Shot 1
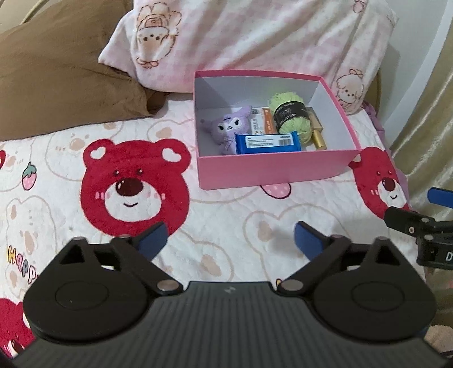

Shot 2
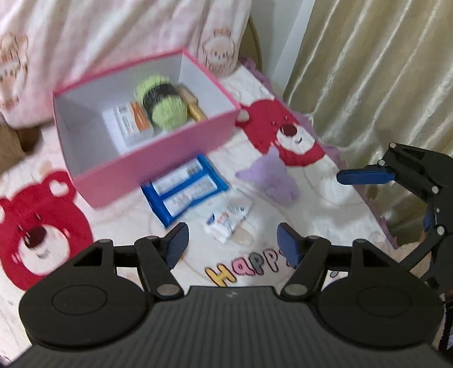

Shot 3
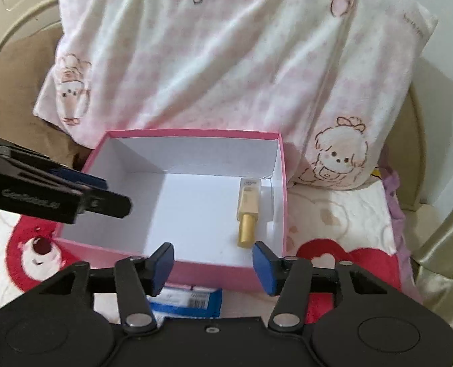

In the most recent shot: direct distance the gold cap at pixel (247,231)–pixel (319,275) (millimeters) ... 260
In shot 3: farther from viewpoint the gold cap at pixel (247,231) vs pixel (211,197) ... pixel (211,197)
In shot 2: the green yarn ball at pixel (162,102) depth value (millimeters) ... 363
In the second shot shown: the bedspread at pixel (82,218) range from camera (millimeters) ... 305
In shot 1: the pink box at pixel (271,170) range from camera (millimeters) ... 338
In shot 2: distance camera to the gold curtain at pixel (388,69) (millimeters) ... 468
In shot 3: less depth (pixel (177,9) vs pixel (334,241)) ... pixel (177,9)
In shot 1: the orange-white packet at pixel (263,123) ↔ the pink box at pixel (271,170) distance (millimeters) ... 126
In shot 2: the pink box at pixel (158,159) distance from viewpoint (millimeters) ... 318
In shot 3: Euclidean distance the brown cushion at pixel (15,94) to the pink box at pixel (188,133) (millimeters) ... 477
